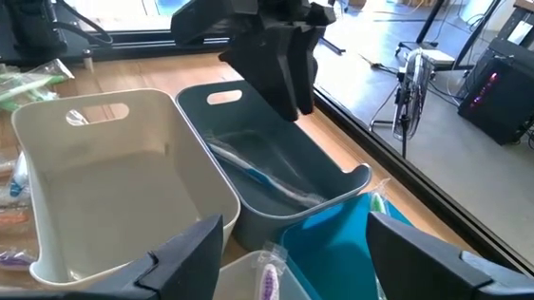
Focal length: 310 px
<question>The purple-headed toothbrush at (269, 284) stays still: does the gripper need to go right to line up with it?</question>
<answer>no</answer>
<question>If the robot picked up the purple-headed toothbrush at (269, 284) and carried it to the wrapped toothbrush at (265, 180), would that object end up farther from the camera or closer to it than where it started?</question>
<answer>farther</answer>
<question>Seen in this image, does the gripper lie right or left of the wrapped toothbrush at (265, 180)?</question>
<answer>right</answer>
